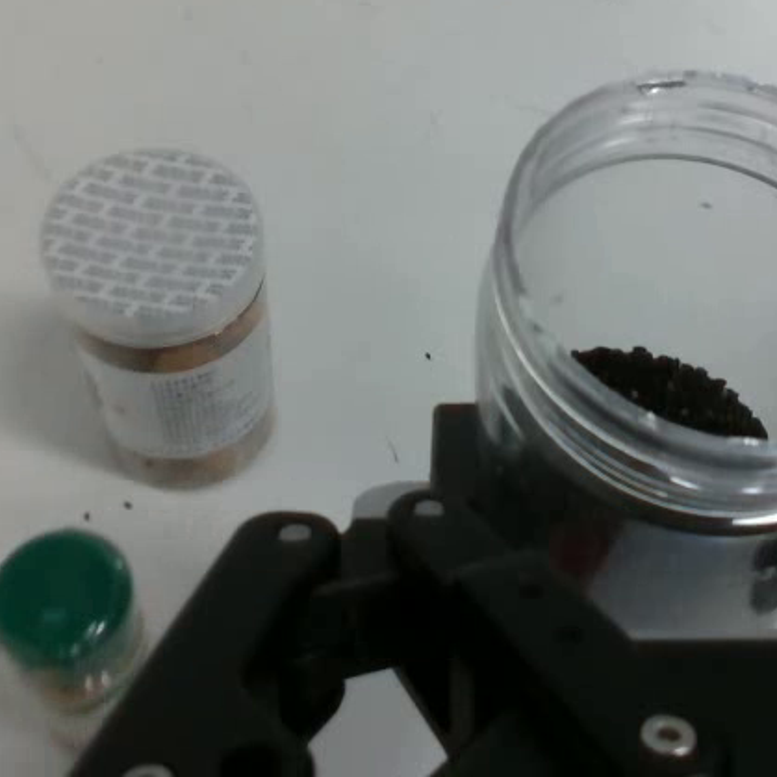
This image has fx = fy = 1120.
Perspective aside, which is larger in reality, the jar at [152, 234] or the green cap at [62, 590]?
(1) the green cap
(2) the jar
2
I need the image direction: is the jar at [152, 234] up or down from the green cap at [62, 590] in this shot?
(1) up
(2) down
1
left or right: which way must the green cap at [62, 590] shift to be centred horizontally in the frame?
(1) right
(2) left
1
